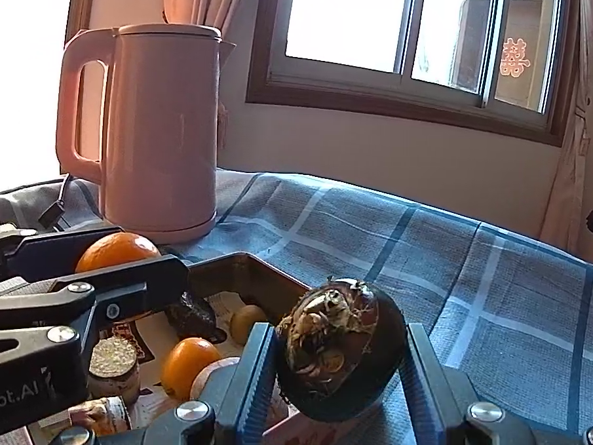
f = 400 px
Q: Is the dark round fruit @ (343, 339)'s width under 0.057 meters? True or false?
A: True.
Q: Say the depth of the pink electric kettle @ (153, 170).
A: About 0.385 meters.
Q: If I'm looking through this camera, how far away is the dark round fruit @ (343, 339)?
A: About 0.103 meters.
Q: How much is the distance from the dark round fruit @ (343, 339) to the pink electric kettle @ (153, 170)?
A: About 0.352 meters.
